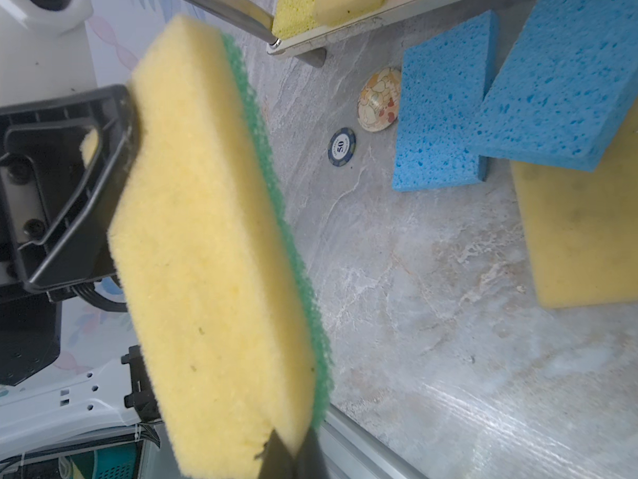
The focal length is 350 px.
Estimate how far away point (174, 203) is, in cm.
9.7
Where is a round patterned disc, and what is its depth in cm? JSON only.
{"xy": [379, 98], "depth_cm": 34.6}
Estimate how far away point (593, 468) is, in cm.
20.3
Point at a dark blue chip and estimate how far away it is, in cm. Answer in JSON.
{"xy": [342, 147], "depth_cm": 38.7}
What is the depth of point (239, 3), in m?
0.357
